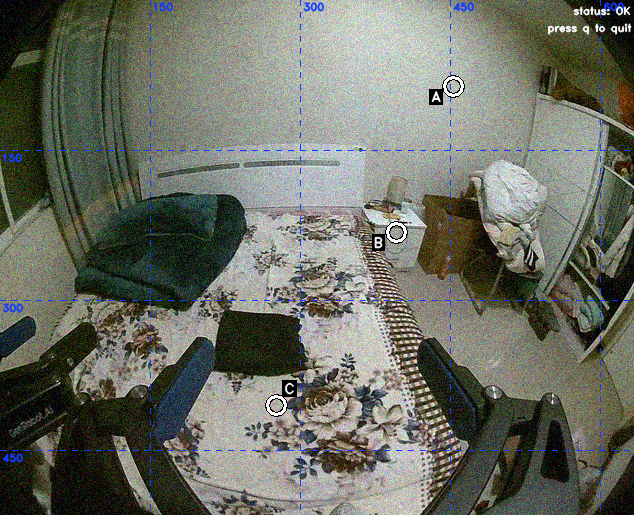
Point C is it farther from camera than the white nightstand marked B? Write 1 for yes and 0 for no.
0
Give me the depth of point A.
4.3 feet
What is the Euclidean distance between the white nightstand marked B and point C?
4.7 feet
